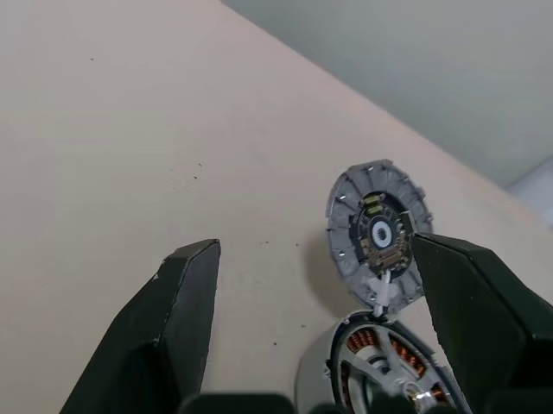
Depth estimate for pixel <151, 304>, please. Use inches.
2.6 in or so.
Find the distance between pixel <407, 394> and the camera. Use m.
Somewhere near 0.158 m.
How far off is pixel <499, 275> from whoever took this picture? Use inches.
2.8 in, roughly.
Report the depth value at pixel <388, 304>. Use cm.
The depth is 18.8 cm.
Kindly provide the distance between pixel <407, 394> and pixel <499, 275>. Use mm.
Around 115 mm, point to point.
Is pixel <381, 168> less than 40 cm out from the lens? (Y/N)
Y
